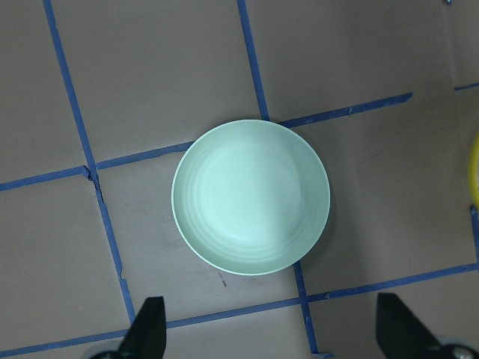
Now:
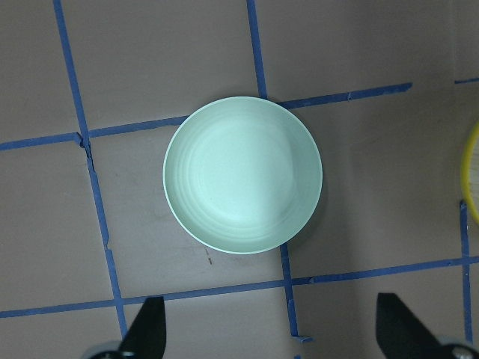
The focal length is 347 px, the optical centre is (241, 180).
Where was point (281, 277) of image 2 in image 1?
[296, 295]
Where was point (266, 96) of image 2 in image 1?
[267, 117]
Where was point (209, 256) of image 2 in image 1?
[222, 279]
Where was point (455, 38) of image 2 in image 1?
[451, 46]
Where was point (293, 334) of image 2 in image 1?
[312, 351]
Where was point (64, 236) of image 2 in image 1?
[78, 269]
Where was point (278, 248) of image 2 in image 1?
[291, 267]
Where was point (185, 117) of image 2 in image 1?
[190, 143]
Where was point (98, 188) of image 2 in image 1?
[108, 219]
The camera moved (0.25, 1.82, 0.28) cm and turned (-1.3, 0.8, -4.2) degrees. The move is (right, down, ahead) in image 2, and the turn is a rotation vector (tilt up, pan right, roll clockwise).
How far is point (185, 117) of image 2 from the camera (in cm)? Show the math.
In image 1: (190, 143)
Lens distortion: small
Corrected for the turn = (190, 143) rotated by (1.3, -0.8, 4.2) degrees = (188, 131)
Disparity in y = 131 − 117 = 14 px
Pixels from centre = 131 − 180 = -49 px
Depth = (focal length × move down − pixels from centre × move ahead) ÷ disparity = (347 × 1.82 − (-49) × 0.28) ÷ 14 = (631.54 − (-13.72)) ÷ 14 = 645.26 ÷ 14 = 46.1 cm
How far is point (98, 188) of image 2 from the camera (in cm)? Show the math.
In image 1: (108, 219)
Lens distortion: small
Corrected for the turn = (108, 219) rotated by (1.3, -0.8, 4.2) degrees = (100, 201)
Disparity in y = 201 − 188 = 13 px
Pixels from centre = 201 − 180 = 21 px
Depth = (focal length × move down − pixels from centre × move ahead) ÷ disparity = (347 × 1.82 − 21 × 0.28) ÷ 13 = (631.54 − 5.88) ÷ 13 = 625.66 ÷ 13 = 48.1 cm
